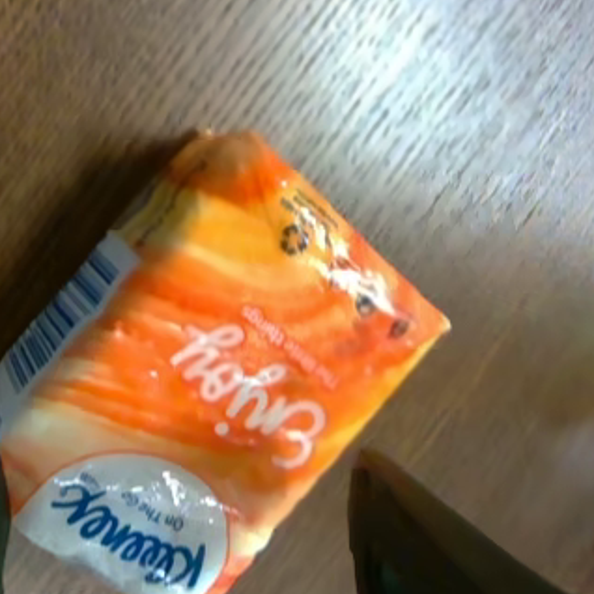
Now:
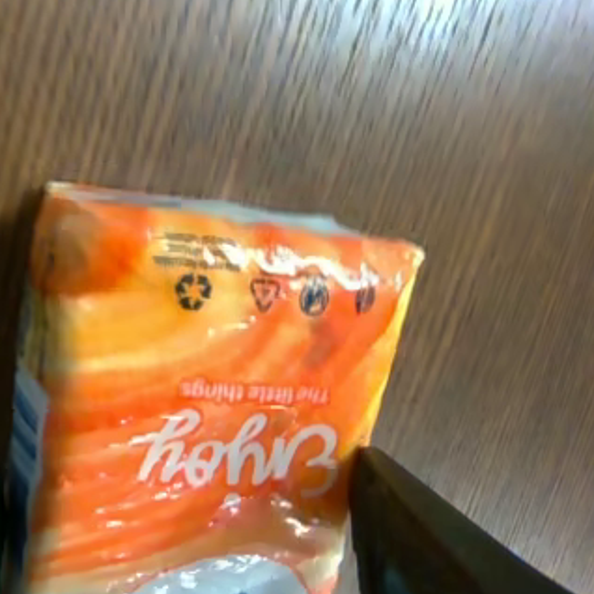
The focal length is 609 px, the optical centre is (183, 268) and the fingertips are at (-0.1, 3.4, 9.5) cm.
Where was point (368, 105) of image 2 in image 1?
[433, 242]
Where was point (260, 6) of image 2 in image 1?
[386, 145]
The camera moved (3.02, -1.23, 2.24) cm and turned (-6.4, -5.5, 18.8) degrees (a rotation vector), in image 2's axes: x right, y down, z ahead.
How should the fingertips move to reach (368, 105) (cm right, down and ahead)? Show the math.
Same point in image 1: (433, 242)
Lens distortion: small
With the camera's turn undone = (433, 242) rotated by (6.4, 5.5, -18.8) degrees = (474, 77)
Disparity in x = 474 - 368 = 106 px
Pixels from centre = 474 - 183 = 291 px
Depth = (focal length * move right - pixels from centre * move ahead) / disparity = (609 * 3.02 - 291 * 2.24) / 106 = (1839.18 - 651.84) / 106 = 1187.34 / 106 = 11.2 cm
Right of the camera = (x - centre x) * depth / focal length = (368 - 183) * 11.2 / 609 = 3.4 cm
Down from the camera = (y - centre y) * depth / focal length = (105 - 268) * 11.2 / 609 = -3.0 cm
Offset = (right, down, depth) - fingertips = (3.4, -3.0, 11.2) - (-0.1, 3.4, 9.5) = (3.5, -6.4, 1.7) cm
Between the fingers? no
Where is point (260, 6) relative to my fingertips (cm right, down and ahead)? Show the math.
Same point in image 1: (386, 145)
Lens distortion: small
With the camera's turn undone = (386, 145) rotated by (6.4, 5.5, -18.8) degrees = (394, -6)
Disparity in x = 394 - 260 = 134 px
Pixels from centre = 394 - 183 = 211 px
Depth = (focal length * move right - pixels from centre * move ahead) / disparity = (609 * 3.02 - 211 * 2.24) / 134 = (1839.18 - 472.64) / 134 = 1366.54 / 134 = 10.2 cm
Right of the camera = (x - centre x) * depth / focal length = (260 - 183) * 10.2 / 609 = 1.3 cm
Down from the camera = (y - centre y) * depth / focal length = (6 - 268) * 10.2 / 609 = -4.4 cm
Offset = (right, down, depth) - fingertips = (1.3, -4.4, 10.2) - (-0.1, 3.4, 9.5) = (1.4, -7.8, 0.7) cm
Between the fingers? no
